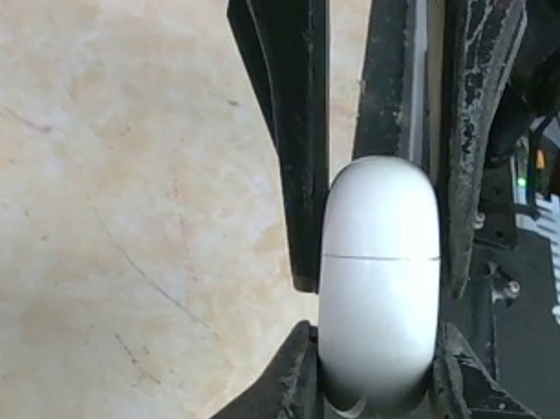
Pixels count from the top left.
depth of the case at (377, 282)
(in cm)
=> The depth is 11 cm.
how much deeper in the frame is pixel (183, 275) than pixel (297, 59)
(in cm)
=> 26 cm behind.
More than 20 cm between the camera and pixel (13, 90)?
=> yes
What's the camera depth reading for pixel (260, 127)? (in cm)
=> Pixel (260, 127) sits about 47 cm away.
Say the depth of pixel (77, 416). (in cm)
=> Roughly 33 cm.
Quick one: depth of pixel (156, 408)? (in cm)
=> Roughly 34 cm from the viewpoint.
